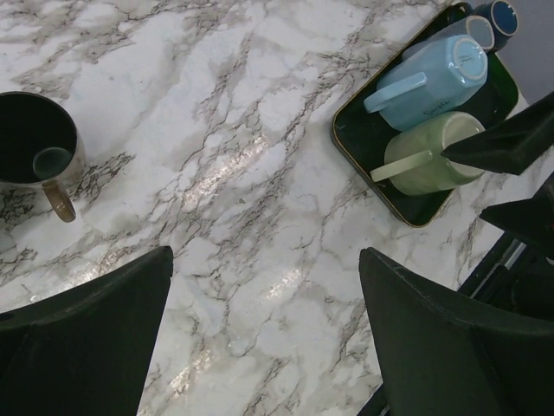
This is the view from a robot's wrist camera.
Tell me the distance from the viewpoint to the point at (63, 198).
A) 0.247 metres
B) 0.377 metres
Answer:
A
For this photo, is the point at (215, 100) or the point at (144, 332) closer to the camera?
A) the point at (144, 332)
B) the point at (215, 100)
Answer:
A
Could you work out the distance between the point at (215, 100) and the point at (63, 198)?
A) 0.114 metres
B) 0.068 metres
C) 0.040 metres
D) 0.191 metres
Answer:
D
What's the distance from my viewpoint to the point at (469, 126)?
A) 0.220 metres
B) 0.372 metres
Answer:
B
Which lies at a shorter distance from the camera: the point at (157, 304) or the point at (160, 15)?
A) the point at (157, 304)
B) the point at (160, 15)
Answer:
A
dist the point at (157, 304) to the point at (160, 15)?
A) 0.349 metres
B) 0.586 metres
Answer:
A
